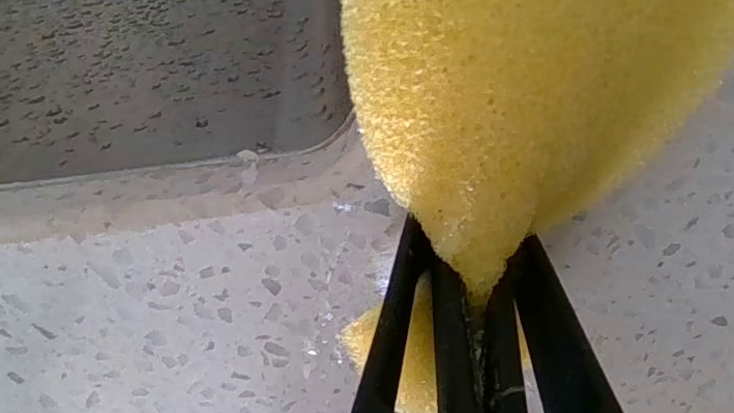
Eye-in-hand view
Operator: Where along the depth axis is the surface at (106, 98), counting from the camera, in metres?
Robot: The camera is 0.191 metres from the surface at (106, 98).
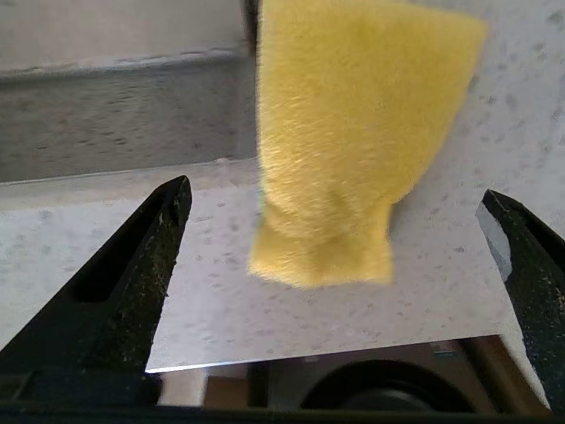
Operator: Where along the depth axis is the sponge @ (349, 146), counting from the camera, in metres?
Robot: The camera is 0.111 metres from the sponge @ (349, 146).
